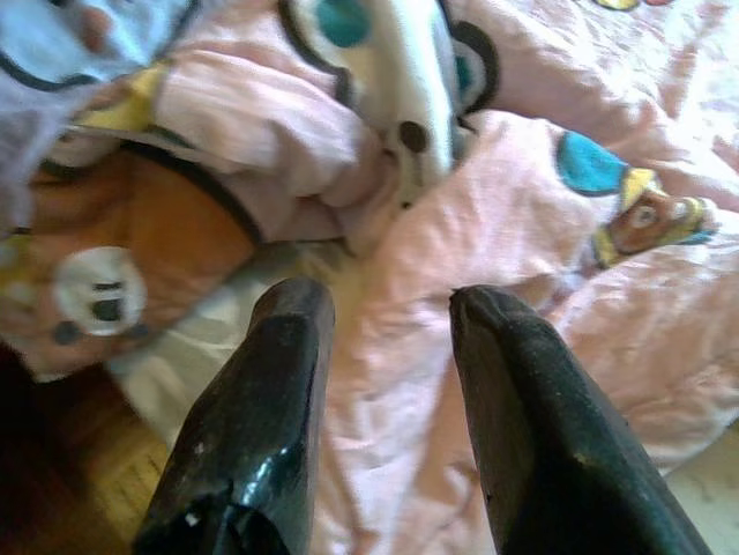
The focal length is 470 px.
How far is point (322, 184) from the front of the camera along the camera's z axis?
0.244m

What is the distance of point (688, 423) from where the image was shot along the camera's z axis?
20.7 centimetres

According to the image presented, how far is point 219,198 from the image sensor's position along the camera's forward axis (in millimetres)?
247

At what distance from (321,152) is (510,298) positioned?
163 millimetres

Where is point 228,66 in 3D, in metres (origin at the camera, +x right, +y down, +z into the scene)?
(-0.063, -0.096, 0.211)

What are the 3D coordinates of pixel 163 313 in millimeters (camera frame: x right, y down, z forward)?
(-119, 23, 273)

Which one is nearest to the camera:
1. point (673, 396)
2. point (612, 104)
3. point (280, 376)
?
point (280, 376)

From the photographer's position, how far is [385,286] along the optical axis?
22.1 cm

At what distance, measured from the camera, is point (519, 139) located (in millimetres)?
237

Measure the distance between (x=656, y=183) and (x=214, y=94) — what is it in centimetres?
22.9

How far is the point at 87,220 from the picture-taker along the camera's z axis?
24.3cm

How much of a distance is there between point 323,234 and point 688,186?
0.208 metres

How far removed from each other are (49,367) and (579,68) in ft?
1.148

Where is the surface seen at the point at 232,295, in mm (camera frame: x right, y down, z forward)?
(-83, 13, 290)

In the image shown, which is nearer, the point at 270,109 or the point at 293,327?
the point at 293,327

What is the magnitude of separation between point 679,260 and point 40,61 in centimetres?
42.1

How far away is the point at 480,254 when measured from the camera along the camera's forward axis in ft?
0.724

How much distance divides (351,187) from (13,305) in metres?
0.204

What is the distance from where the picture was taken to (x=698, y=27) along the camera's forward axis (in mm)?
395

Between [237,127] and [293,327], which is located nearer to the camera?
[293,327]

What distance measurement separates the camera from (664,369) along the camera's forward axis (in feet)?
0.691

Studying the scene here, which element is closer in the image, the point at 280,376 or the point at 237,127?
the point at 280,376

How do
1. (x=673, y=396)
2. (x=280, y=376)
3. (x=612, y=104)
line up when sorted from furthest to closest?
(x=612, y=104), (x=673, y=396), (x=280, y=376)
